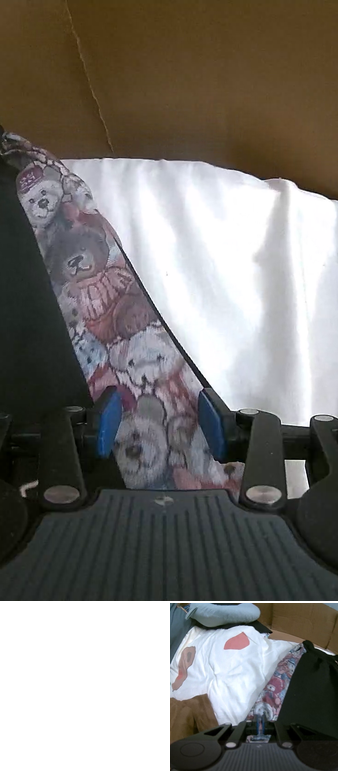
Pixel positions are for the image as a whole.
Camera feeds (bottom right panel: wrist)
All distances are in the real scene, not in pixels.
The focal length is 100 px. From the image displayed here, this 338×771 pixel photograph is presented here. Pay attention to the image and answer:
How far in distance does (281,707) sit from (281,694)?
2.3 cm

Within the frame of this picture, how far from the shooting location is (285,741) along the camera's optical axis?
0.189 feet

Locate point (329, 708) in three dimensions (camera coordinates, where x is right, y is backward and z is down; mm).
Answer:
(160, -153, 43)

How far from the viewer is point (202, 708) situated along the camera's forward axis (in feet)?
0.533

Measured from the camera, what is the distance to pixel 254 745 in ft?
0.184

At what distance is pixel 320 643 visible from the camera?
0.337m

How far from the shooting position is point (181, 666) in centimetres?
21.8

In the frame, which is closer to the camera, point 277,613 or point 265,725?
point 265,725

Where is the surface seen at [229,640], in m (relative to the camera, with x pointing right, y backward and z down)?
(-0.068, -0.229, -0.124)

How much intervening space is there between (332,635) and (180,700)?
58.9 cm

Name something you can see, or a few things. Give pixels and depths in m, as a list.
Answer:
- grey-blue cushion (221, 613): 0.214 m
- white quilt (224, 670): 0.210 m
- brown garment (180, 716): 0.108 m
- teddy-bear print cloth (276, 685): 0.168 m
- black garment (318, 693): 0.173 m

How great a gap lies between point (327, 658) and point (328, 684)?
0.112m

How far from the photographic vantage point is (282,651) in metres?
0.265

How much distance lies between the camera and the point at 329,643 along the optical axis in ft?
0.994

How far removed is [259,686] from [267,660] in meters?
0.081

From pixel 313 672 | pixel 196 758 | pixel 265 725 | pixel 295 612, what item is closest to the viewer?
pixel 196 758

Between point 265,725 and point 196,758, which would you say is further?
point 265,725

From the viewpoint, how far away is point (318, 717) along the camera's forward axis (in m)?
0.149
